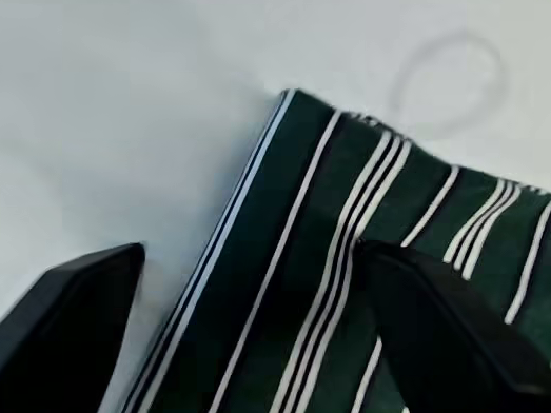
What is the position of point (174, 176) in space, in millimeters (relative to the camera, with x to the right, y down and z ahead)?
(-34, -10, 107)

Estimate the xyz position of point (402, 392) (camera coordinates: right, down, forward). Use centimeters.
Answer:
(2.9, 4.3, 7.4)

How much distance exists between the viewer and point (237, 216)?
0.324 feet

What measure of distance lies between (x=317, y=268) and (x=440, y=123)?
0.260 feet

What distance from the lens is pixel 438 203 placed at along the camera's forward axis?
111mm

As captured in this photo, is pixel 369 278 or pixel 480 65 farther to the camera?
pixel 480 65

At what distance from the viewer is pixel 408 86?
131 millimetres

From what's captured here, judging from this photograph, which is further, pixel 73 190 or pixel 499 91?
pixel 499 91

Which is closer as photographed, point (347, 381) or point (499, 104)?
point (347, 381)

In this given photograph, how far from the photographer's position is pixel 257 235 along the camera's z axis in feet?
0.32

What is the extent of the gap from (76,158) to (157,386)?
75mm

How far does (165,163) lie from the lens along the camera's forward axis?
107mm

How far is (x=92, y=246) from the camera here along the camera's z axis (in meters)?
0.10

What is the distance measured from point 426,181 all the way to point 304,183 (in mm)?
43

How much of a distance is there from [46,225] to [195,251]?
47mm

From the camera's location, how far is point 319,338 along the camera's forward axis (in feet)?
0.32

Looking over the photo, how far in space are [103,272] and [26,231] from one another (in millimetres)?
44

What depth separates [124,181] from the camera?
104 millimetres

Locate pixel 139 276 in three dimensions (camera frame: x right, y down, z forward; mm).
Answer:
(-42, 22, 97)

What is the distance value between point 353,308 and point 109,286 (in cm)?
7.0

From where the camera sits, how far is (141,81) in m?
0.11
